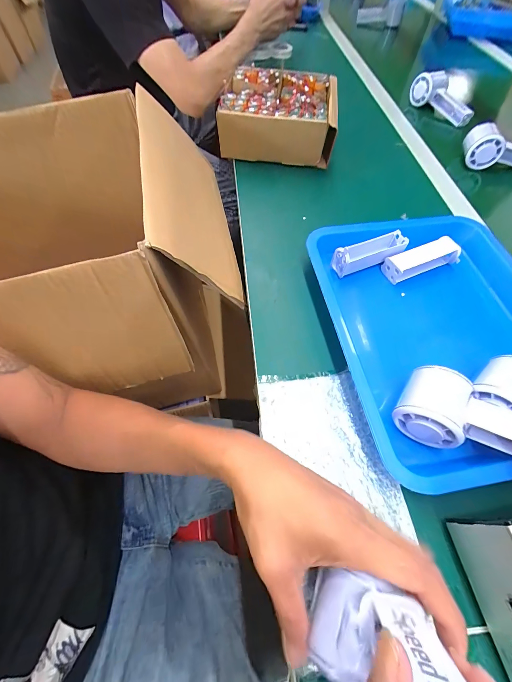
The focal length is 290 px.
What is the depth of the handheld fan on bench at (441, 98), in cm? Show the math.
Endpoints: (408, 97), (472, 97)
Physical size ≈ 14.3 cm
Apparent size = 472 − 408 = 64 px
Depth = focal length × physical size ÷ apparent size = 290 × 14.3 ÷ 64 = 64.8 cm
